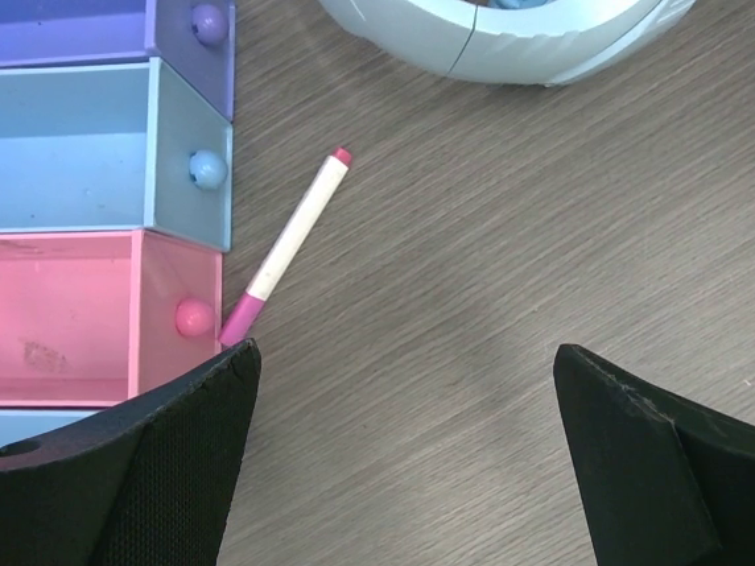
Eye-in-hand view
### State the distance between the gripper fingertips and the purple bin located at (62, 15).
approx. 31.3cm

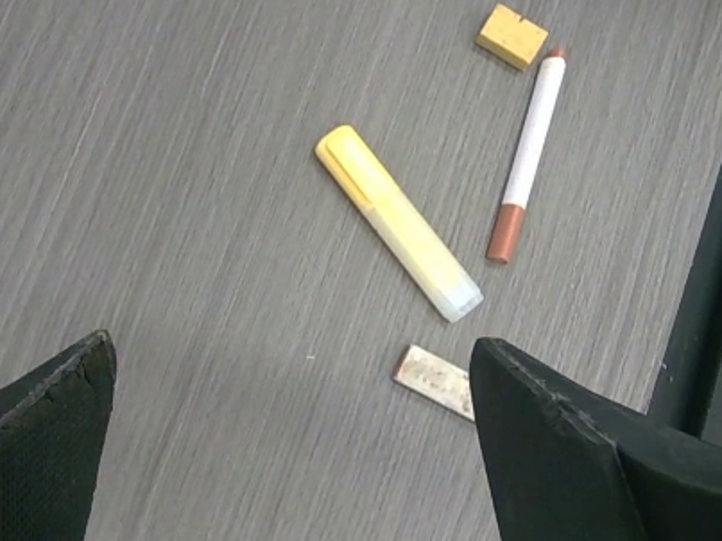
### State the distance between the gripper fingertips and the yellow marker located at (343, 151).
approx. 23.1cm

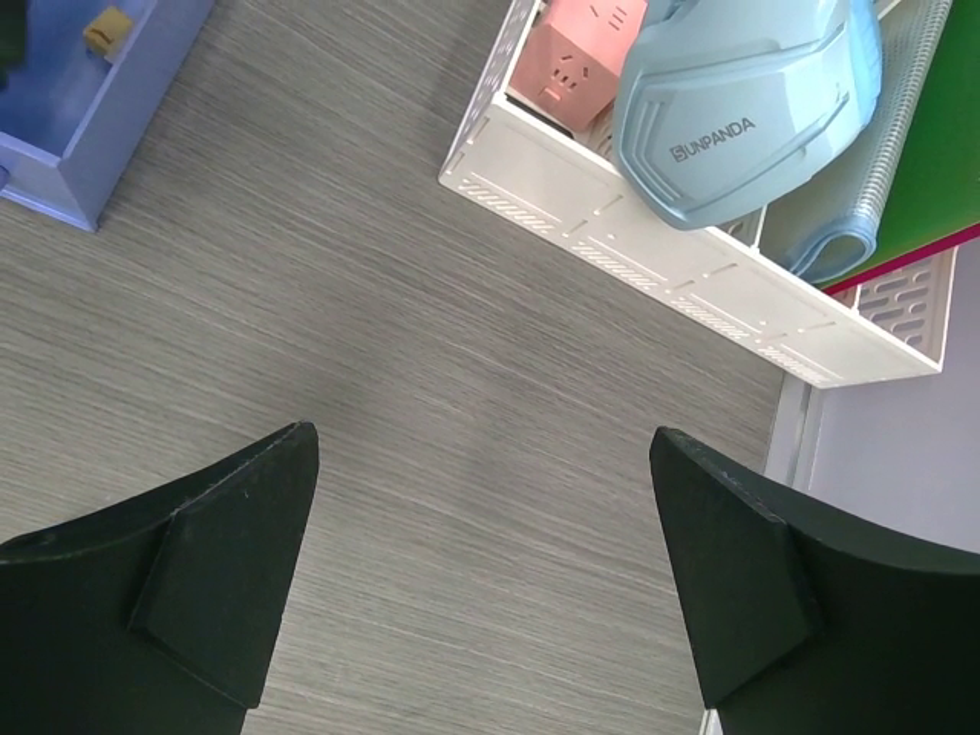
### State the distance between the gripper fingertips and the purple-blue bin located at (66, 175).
approx. 20.3cm

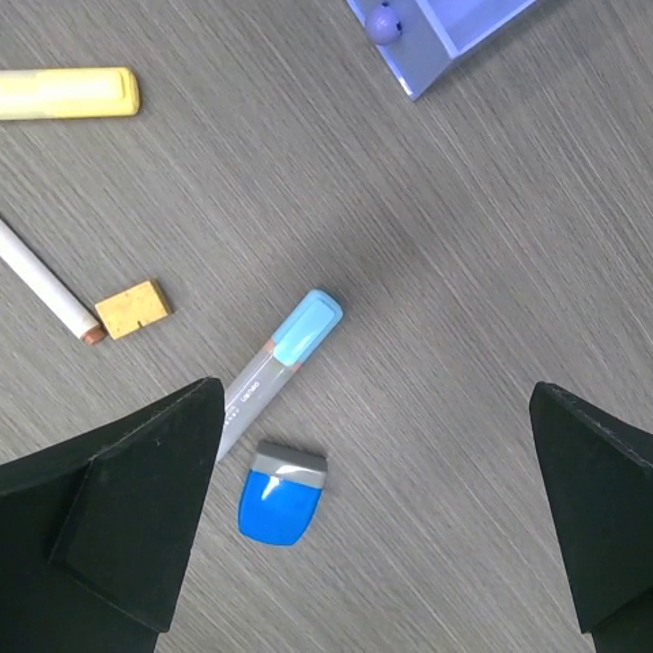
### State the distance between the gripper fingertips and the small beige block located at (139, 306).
approx. 19.1cm

